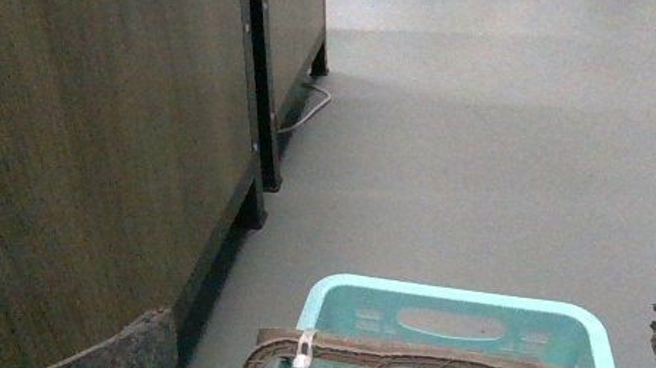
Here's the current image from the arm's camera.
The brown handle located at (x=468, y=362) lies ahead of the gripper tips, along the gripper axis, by 18.9 centimetres.
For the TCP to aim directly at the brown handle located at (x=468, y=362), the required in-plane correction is 6.6 centimetres to the right and 20.2 centimetres down.
